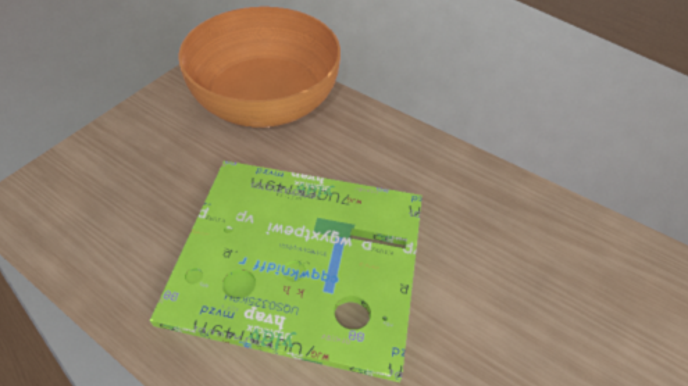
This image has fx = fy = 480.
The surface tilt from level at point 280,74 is 0°.
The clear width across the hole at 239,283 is 0.027 metres.
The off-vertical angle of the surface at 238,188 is 90°.
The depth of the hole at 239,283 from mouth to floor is 0.006 metres.
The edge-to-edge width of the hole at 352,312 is 0.029 metres.
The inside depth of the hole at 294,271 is 0.003 metres.
